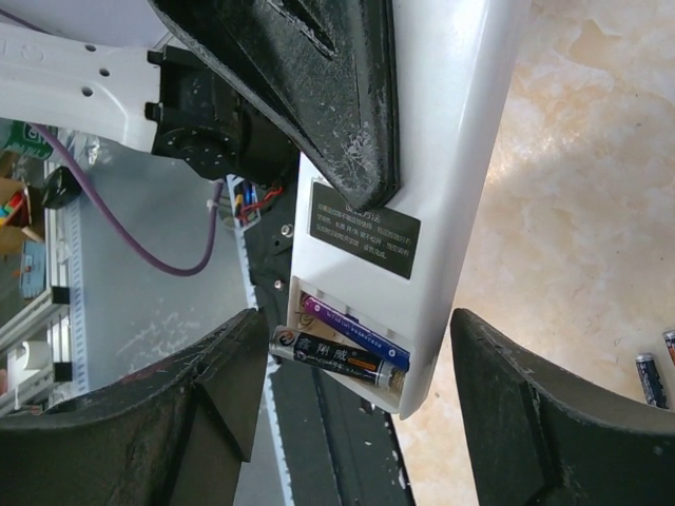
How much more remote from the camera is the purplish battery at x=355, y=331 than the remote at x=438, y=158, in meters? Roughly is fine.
0.04 m

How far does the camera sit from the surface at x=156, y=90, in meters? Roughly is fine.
0.34 m

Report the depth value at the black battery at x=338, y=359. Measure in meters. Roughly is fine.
0.14 m

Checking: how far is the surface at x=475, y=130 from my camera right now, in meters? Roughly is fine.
0.10 m

